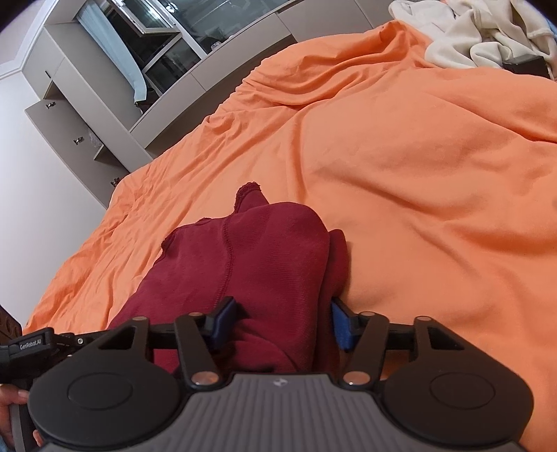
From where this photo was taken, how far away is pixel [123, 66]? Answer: 1579 mm
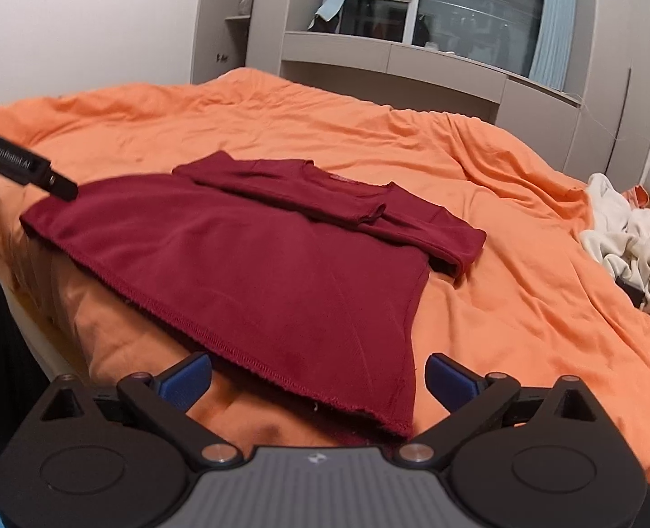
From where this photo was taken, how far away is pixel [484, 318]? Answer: 301 mm
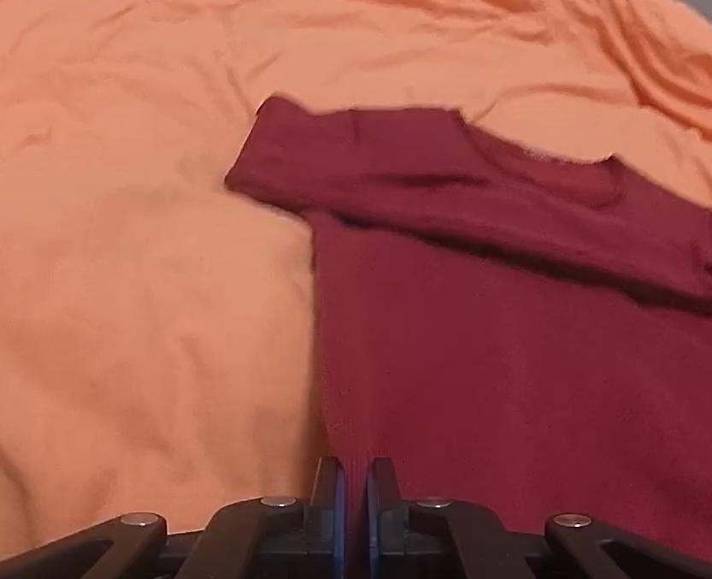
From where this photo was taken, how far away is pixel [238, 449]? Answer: 199 mm
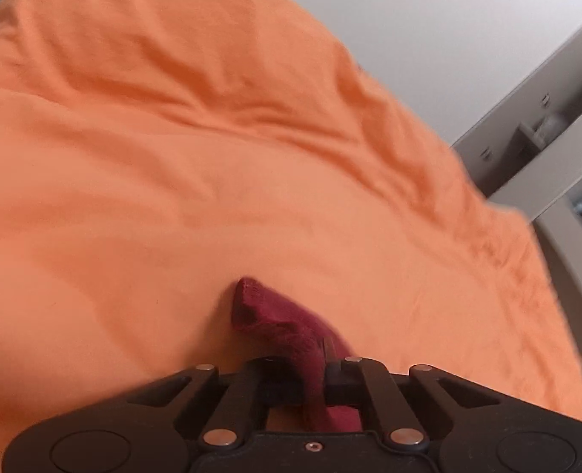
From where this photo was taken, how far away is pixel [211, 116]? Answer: 278 mm
